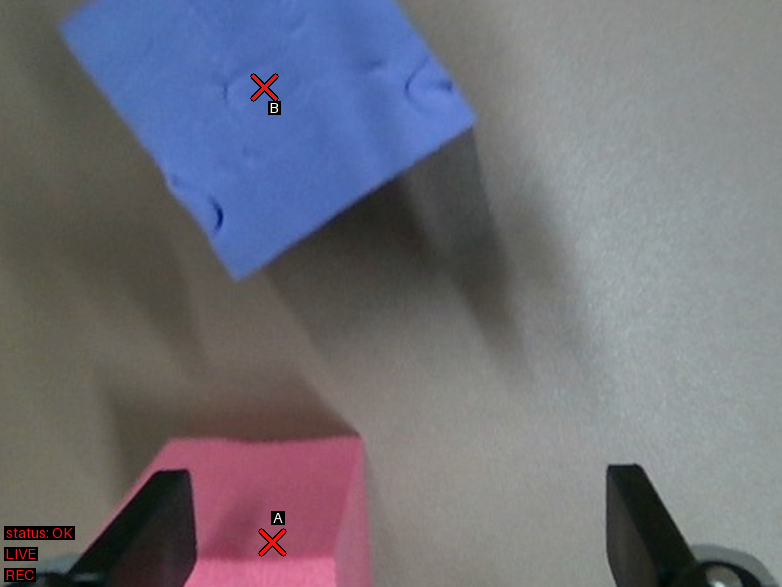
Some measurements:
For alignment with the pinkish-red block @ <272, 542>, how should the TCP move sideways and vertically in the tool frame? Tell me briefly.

Shift it 1.2 inches left and 0.6 inches down.

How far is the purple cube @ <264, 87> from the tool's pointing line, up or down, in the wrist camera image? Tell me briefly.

3.5 inches up in the wrist view.

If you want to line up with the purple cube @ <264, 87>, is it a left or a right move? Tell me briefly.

Left, no doubt.

